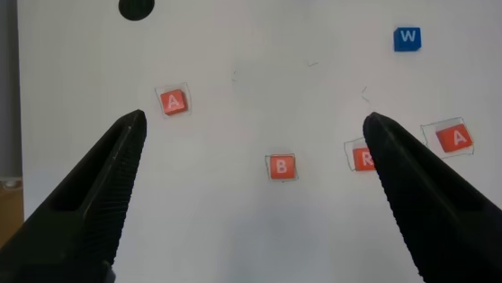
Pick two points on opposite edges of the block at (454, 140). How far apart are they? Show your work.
Real size ≈ 3.0 cm
Opposite edges: (451, 127), (457, 149)
Apparent size = √((457 - 451)² + (149 - 127)²) = 23 px
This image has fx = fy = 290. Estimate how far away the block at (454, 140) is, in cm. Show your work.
Depth = focal length × real size / apparent size = 290 × 3.0 / 23 = 37.8 cm
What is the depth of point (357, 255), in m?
0.375
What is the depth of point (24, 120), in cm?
44.5
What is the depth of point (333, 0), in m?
0.431
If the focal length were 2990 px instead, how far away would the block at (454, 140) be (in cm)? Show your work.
Depth = focal length × real size / apparent size = 2990 × 3.0 / 23 = 390.0 cm
